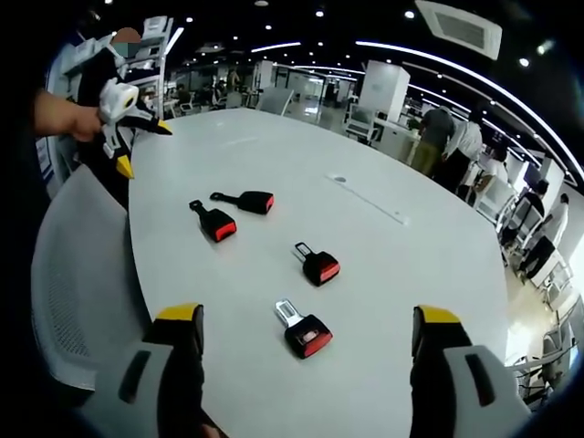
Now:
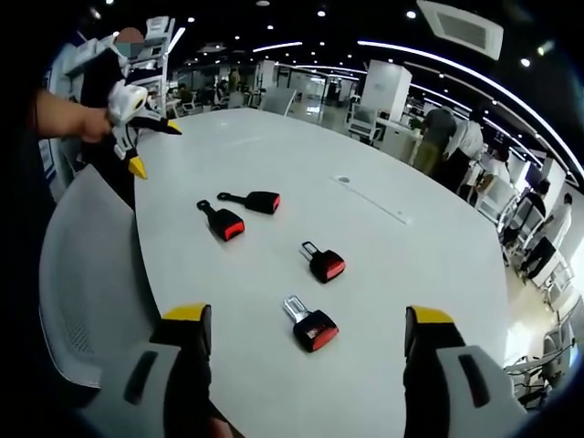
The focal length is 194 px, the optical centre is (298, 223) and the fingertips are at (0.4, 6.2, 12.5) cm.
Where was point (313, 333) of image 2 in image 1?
[305, 339]
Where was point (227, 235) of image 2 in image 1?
[218, 236]
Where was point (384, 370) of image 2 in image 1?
[381, 375]
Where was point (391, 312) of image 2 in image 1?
[387, 315]
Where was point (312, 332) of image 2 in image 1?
[304, 338]
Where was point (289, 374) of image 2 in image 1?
[281, 380]
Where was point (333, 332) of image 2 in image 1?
[326, 338]
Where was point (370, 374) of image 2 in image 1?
[365, 380]
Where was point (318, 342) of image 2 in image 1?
[310, 348]
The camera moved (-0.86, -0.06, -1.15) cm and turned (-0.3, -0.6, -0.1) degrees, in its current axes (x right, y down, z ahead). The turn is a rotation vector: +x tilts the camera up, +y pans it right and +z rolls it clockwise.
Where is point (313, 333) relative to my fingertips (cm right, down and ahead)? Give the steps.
Same point in image 1: (305, 339)
Lens distortion: too large to triangulate
Depth by eye: about 22.2 cm
Right of the camera: about 1.9 cm
Down from the camera: about 14.4 cm
Offset = (right, down, depth) - fingertips = (1.9, 14.4, 22.2) - (0.4, 6.2, 12.5) = (1.5, 8.2, 9.7) cm
Would closing now pinch that exact spot? no
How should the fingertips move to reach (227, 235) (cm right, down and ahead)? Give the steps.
Same point in image 1: (218, 236)
Lens distortion: small
With the camera's turn undone = (218, 236) rotated by (0.3, 0.6, 0.1) degrees = (220, 235)
Parallax in x = 220 - 227 = -7 px, too small to triangulate
Depth by eye: about 34.3 cm
Right of the camera: about -13.2 cm
Down from the camera: about 2.4 cm
Offset = (right, down, depth) - fingertips = (-13.2, 2.4, 34.3) - (0.4, 6.2, 12.5) = (-13.6, -3.8, 21.8) cm
Would closing now pinch that exact spot? no
